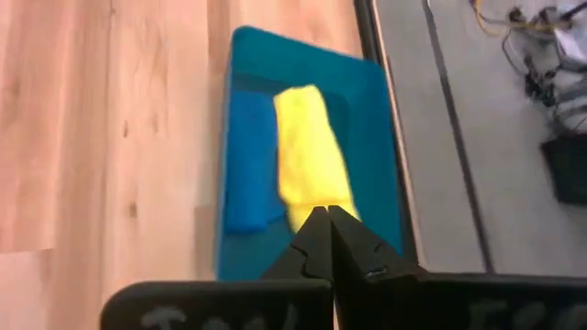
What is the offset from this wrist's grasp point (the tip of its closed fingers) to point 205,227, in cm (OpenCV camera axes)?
(-9.9, 4.5, 19.6)

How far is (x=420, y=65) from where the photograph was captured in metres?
1.839

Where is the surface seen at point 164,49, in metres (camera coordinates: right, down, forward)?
(-0.140, -0.128, 0.326)

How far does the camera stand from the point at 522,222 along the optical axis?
1942 mm

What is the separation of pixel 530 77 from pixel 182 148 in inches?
119.39

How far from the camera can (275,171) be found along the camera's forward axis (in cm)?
33.0

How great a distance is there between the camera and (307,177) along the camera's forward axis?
0.319 metres

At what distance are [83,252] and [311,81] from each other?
296 mm

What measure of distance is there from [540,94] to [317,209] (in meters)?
3.135

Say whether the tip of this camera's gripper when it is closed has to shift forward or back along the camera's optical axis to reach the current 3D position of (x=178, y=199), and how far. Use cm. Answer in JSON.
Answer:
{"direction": "forward", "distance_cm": 19.1}

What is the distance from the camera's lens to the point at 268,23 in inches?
15.43

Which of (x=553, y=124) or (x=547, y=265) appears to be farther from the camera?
(x=553, y=124)

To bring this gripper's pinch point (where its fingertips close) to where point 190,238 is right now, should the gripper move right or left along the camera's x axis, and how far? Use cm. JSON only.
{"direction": "left", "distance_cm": 11.2}

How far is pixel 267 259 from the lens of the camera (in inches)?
12.53

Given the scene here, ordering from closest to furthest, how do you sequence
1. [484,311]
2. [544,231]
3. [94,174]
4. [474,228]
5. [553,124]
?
[484,311] < [94,174] < [474,228] < [544,231] < [553,124]

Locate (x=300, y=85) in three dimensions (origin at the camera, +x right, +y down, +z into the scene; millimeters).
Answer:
(10, -101, 373)

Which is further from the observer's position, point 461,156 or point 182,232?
point 461,156

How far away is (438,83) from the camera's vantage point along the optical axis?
1879 mm

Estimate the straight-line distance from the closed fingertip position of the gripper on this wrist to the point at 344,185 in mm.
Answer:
226

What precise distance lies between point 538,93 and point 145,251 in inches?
122.38

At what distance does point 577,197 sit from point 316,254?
2.830 m

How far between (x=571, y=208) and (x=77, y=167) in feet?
9.956

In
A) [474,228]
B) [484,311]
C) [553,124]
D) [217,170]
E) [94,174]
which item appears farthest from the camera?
[553,124]

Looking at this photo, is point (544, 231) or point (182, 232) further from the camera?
point (544, 231)

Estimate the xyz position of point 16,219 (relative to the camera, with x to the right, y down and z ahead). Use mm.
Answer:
(-228, 44, 244)

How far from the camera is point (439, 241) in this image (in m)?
1.563

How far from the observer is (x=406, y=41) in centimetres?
183.0
